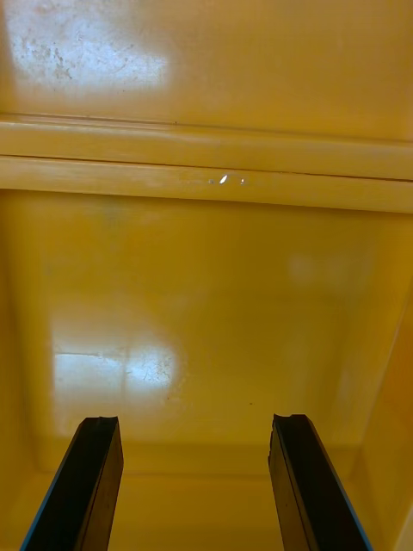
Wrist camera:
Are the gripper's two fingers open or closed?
Open, spread well apart

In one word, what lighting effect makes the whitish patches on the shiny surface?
Reflection

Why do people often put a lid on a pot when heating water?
A lid keeps the heat in so the water boils sooner.

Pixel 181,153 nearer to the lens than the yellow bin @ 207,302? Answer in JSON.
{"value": true}

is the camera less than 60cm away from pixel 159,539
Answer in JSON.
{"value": true}

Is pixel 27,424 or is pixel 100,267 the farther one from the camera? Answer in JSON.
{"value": "pixel 27,424"}

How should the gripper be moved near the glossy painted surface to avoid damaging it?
Slowly, without scraping the paint

